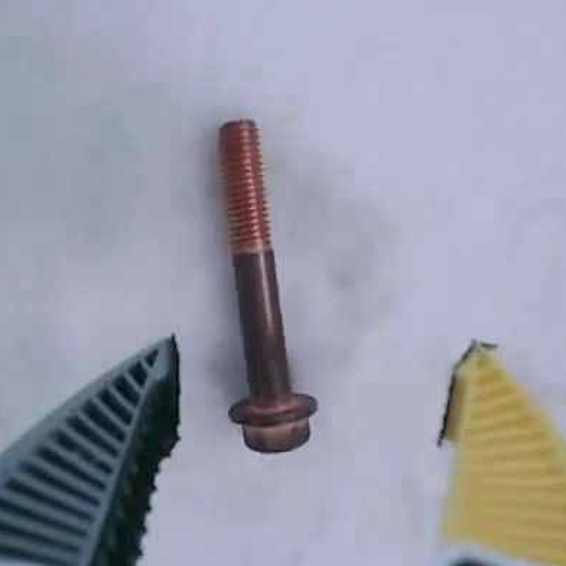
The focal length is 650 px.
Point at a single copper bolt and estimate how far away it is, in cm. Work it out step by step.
Position in the image: (260, 289)
Edge pixels: (263, 162), (274, 452)
Size in the image = sqrt((274 - 263)^2 + (452 - 162)^2) = 290 px
Real size: about 6.7 cm
Depth = focal length * real size / size in the image = 650 * 6.7 / 290 = 15.0 cm
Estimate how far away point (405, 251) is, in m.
0.160
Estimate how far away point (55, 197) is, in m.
0.152
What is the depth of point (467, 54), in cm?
15.8
